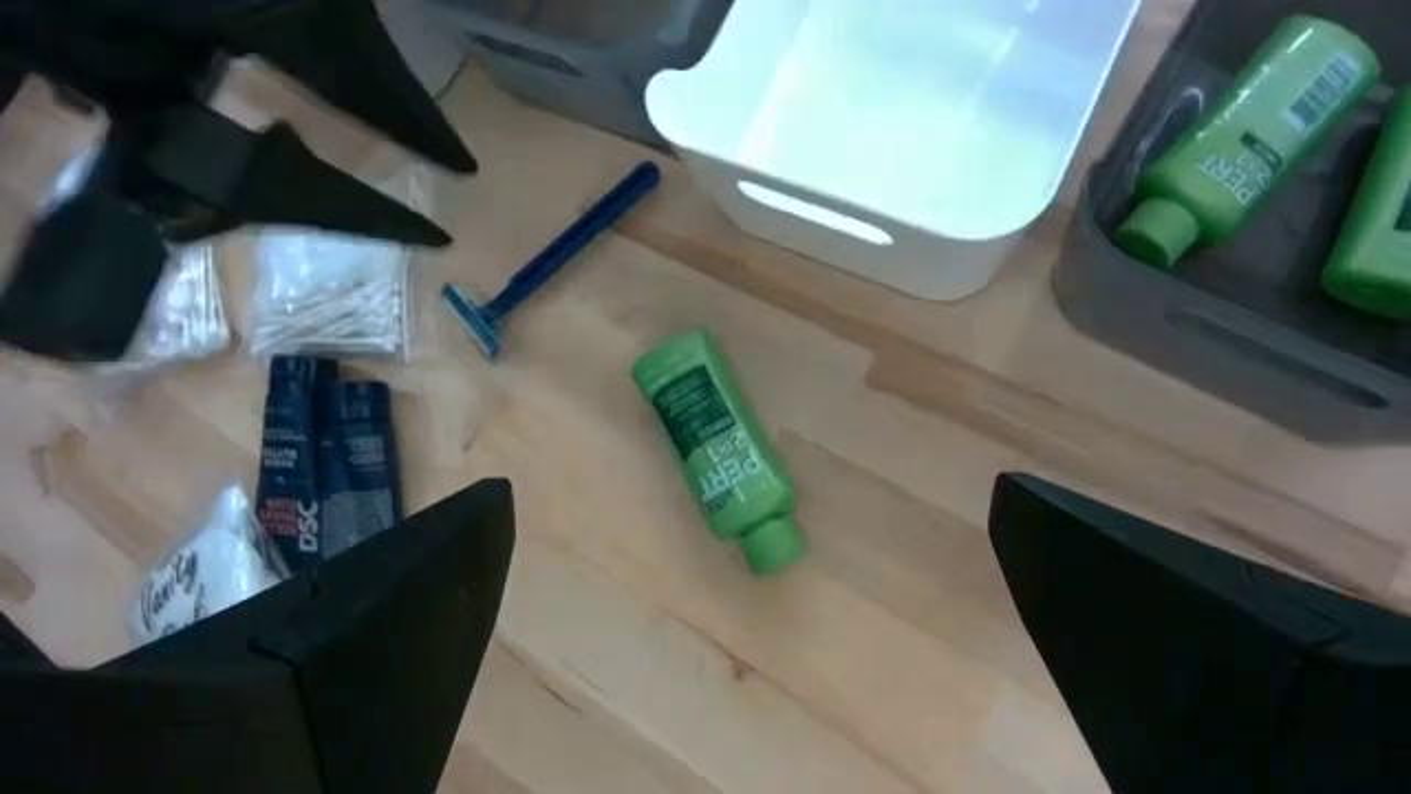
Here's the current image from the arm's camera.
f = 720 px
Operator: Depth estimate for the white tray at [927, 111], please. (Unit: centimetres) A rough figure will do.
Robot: about 31 centimetres
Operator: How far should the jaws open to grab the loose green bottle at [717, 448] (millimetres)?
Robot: about 34 millimetres
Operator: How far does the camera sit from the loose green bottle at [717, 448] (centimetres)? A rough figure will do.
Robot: about 27 centimetres
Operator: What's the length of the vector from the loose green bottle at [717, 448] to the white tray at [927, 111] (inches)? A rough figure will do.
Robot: about 7 inches
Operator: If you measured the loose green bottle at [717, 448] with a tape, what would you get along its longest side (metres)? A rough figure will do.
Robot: about 0.10 metres
